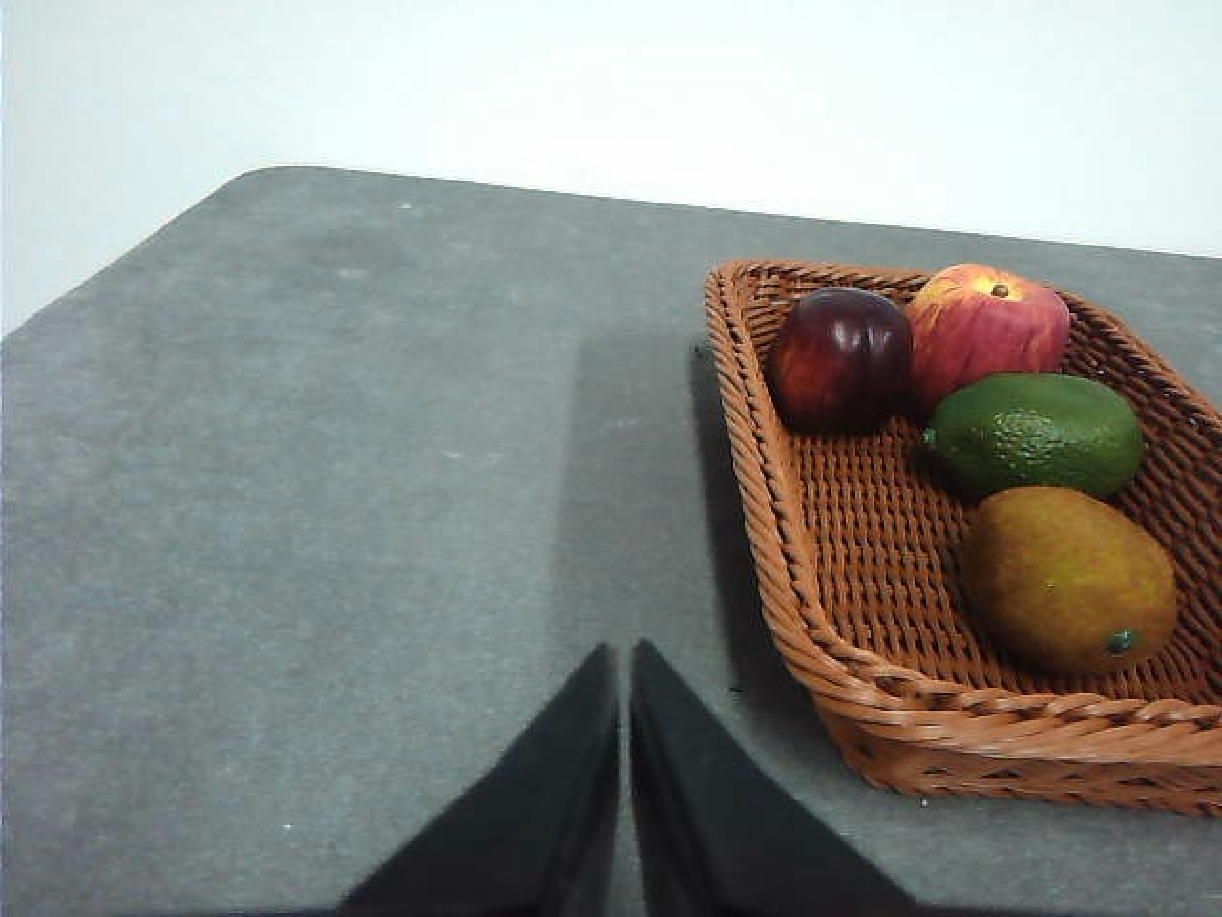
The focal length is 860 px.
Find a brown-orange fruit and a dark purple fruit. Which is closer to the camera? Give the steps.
Brown-orange fruit: pixel (1066, 579), depth ≈ 25.5 cm
Dark purple fruit: pixel (837, 358), depth ≈ 36.6 cm
Compare the depths: 25.5 < 36.6
Answer: brown-orange fruit
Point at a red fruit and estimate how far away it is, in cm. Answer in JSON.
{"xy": [986, 329], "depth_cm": 36.6}
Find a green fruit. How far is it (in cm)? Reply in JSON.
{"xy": [1033, 436], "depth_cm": 32.7}
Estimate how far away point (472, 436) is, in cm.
38.3
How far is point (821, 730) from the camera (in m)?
0.262
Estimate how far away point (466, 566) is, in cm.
30.9
